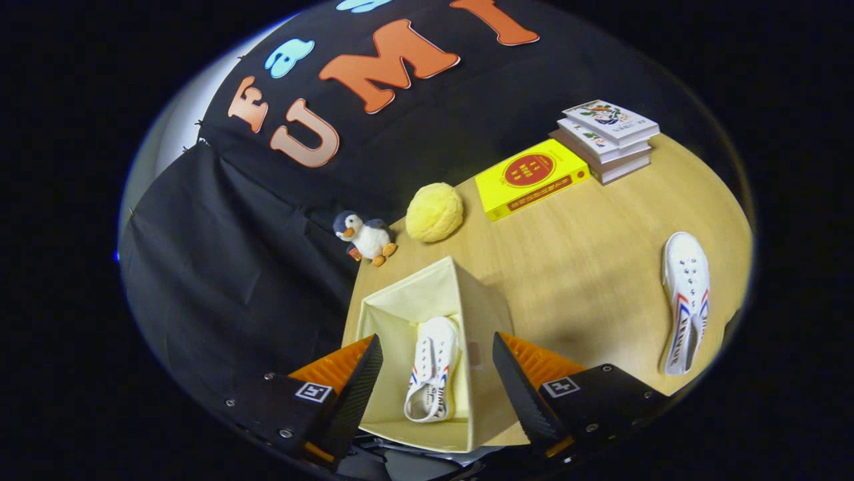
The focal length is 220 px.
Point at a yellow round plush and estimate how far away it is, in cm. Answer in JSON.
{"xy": [434, 212], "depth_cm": 48.4}
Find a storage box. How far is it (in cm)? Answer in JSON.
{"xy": [440, 291], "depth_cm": 30.7}
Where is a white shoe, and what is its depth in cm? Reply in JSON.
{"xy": [431, 376], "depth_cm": 27.4}
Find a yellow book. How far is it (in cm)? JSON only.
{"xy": [544, 169], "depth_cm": 41.4}
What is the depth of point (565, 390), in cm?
6.1
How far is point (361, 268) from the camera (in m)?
0.745
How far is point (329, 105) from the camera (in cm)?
50.8
